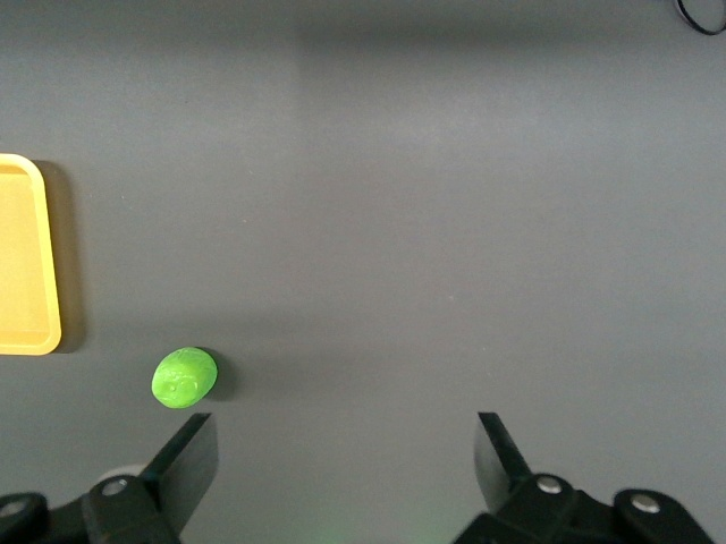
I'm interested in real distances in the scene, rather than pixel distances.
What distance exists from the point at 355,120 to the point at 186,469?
493 millimetres

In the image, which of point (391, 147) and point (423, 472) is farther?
point (423, 472)

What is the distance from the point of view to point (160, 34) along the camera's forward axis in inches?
21.13

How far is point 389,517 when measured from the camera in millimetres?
656

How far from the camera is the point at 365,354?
0.608 metres

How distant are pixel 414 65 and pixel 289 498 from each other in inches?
24.77

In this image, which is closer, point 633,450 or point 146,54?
point 146,54

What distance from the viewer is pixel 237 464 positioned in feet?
2.119

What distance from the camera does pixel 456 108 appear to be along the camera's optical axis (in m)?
0.544

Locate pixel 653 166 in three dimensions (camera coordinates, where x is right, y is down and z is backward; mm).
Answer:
(366, -137, -552)

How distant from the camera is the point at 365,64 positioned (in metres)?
0.537

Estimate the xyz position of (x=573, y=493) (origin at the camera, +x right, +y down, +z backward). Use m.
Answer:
(0.049, 0.052, -0.102)

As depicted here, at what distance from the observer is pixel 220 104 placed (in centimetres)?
55.0

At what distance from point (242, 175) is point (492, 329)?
15.40 inches

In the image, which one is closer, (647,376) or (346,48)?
(346,48)

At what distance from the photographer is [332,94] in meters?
0.545

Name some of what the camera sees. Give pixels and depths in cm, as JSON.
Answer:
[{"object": "apple", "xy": [183, 376], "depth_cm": 55.5}]

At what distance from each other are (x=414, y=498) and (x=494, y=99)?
568mm
